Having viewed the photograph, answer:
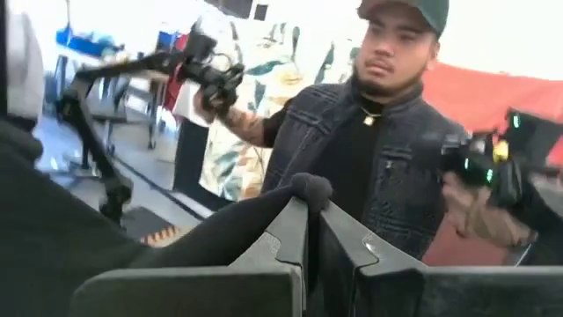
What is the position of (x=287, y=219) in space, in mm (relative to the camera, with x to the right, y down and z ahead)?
(1, 17, 83)

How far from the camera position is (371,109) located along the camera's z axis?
642 mm

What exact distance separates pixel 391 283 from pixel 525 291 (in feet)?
0.053

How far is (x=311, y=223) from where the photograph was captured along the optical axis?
9.0cm

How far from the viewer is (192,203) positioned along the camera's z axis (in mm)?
2632

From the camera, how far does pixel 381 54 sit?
0.576 meters

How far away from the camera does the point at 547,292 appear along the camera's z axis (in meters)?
0.035

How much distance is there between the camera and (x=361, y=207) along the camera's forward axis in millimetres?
616

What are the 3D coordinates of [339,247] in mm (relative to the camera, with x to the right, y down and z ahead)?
(13, 21, 69)

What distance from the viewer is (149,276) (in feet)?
0.115

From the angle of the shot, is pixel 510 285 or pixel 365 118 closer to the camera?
pixel 510 285

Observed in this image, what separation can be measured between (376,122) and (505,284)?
0.631 m

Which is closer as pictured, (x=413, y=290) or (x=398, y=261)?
(x=413, y=290)

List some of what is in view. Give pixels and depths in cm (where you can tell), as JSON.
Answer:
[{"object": "black cloth", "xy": [313, 188], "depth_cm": 10.2}, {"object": "person", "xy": [369, 151]}]

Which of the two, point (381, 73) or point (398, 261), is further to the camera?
point (381, 73)

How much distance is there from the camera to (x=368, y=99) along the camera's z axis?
0.642m

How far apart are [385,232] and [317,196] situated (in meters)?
0.558
